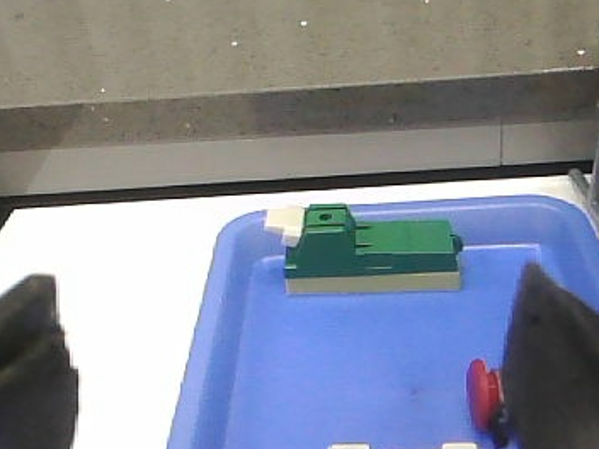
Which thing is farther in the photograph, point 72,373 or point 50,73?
point 50,73

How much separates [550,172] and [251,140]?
25.2cm

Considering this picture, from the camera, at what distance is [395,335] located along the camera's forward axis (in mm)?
540

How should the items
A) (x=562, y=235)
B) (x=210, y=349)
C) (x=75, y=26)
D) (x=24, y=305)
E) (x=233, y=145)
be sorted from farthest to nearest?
(x=75, y=26)
(x=233, y=145)
(x=562, y=235)
(x=210, y=349)
(x=24, y=305)

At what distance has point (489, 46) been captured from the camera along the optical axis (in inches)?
27.21

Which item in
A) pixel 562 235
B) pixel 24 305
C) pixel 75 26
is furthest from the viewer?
pixel 75 26

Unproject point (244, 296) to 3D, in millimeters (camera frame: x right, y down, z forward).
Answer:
(-38, 49, 582)

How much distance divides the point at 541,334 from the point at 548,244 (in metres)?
0.511

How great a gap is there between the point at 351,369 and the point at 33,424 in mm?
433

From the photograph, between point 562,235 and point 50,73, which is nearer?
point 562,235

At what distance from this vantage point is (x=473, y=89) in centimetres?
65.0

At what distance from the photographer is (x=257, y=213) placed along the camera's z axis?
619 mm

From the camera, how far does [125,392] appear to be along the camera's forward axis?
52.5 centimetres

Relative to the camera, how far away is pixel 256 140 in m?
0.693

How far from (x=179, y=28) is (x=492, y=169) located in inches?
13.23

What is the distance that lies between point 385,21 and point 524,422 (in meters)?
0.697

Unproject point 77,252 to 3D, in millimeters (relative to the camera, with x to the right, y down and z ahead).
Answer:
(-174, 22, 662)

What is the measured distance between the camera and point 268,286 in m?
0.597

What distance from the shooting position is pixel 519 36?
70.3 centimetres

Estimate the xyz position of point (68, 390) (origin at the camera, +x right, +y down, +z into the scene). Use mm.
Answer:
(-28, 20, 105)

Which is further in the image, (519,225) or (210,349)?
(519,225)

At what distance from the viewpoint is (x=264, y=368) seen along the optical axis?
52.7 cm

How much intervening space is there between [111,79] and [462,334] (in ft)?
1.217
